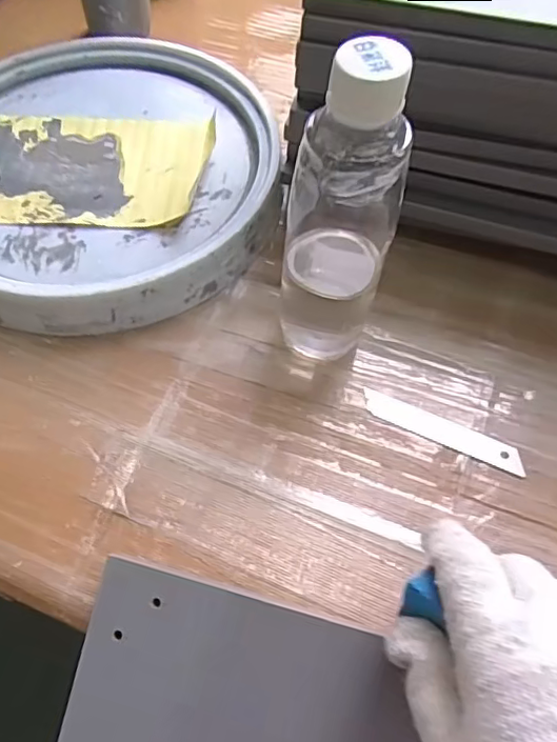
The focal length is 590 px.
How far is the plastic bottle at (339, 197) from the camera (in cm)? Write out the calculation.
Edge pixels: (377, 35), (312, 360)
Actual size ≈ 17.9 cm
Apparent size = √((377 - 312)² + (360 - 35)²) = 331 px
Depth = focal length · actual size / apparent size = 590 · 17.9 / 331 = 31.9 cm
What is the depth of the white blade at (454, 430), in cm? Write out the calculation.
Edge pixels: (364, 399), (523, 465)
Actual size ≈ 10.6 cm
Apparent size = √((523 - 364)² + (465 - 399)²) = 172 px
Depth = focal length · actual size / apparent size = 590 · 10.6 / 172 = 36.4 cm
